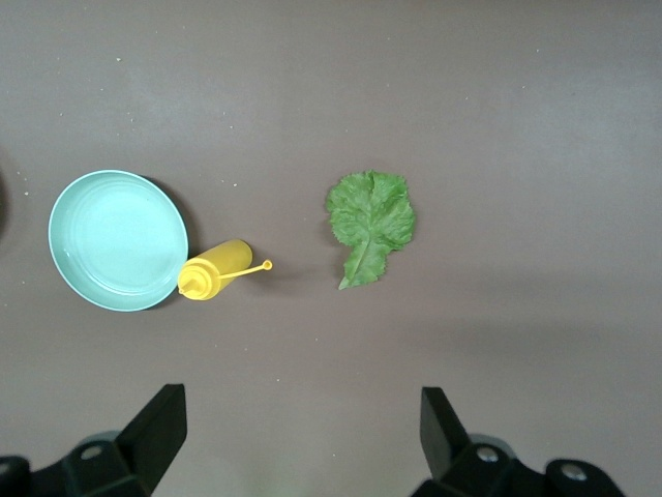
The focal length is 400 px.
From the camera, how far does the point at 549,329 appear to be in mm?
568

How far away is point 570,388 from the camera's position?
58.2 cm

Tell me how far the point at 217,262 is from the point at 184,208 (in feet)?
0.510

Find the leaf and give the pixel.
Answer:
(371,220)

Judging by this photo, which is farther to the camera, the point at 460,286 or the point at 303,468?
the point at 303,468

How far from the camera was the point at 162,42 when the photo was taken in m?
0.524

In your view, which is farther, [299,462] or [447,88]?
[299,462]

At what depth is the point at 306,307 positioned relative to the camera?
581 millimetres

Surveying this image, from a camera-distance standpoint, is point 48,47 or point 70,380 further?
point 70,380

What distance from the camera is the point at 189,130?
0.543 meters

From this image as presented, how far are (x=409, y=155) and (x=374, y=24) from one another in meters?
0.171

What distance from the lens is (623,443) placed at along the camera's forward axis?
1.948 feet

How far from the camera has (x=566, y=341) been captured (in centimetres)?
57.0

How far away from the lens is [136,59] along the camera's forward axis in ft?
1.738

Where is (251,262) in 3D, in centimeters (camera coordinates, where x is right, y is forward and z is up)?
(-11.7, 57.2, -1.7)

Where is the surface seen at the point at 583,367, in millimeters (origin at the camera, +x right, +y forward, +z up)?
(363, 575, -169)

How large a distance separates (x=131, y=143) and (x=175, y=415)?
20.06 inches

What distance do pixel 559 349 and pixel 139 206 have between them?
24.91 inches
